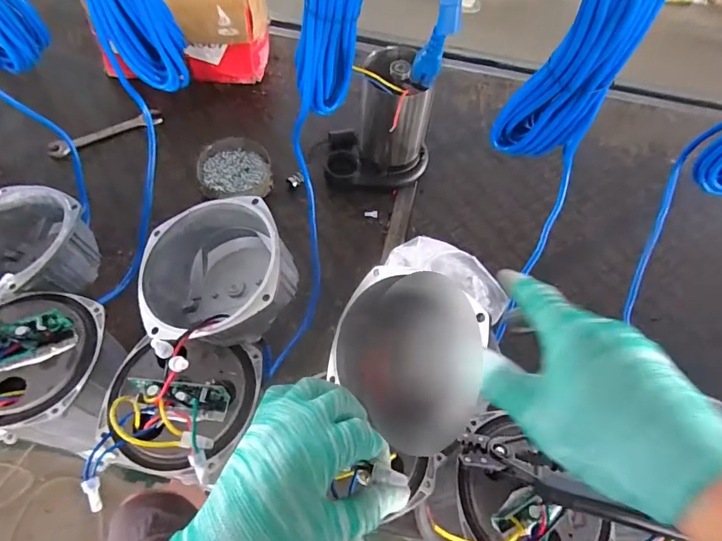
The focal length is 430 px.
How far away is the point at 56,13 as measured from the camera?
2.596ft

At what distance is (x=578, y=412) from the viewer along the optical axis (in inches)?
8.78

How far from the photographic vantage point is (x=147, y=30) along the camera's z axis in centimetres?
46.7

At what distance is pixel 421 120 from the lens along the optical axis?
757mm

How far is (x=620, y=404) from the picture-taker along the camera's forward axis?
0.217 meters

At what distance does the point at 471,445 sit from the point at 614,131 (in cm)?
92.3

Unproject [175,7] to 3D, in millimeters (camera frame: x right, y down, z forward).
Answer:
(-363, -514, 834)

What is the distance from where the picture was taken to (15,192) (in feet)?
1.594

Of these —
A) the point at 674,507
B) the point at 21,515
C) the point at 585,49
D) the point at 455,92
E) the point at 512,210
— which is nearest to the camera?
the point at 674,507

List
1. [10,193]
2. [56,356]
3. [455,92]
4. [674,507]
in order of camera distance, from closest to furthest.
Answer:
[674,507] → [56,356] → [10,193] → [455,92]

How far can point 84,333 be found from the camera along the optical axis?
42.0cm

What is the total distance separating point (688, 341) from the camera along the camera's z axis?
690 mm

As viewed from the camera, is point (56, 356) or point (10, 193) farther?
point (10, 193)

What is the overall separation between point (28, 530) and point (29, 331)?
1238 mm

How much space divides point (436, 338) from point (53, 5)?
0.928 metres

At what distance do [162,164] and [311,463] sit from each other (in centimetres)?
84.0

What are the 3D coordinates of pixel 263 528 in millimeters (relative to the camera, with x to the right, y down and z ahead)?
(-55, 146, 242)

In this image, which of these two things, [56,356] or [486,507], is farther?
[56,356]

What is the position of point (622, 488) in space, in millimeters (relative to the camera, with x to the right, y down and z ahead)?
(128, 106, 209)

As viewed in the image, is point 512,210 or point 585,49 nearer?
point 585,49

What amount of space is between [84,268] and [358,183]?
1.615 ft

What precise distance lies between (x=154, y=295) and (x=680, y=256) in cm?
86.1

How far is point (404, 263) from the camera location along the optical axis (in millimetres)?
664
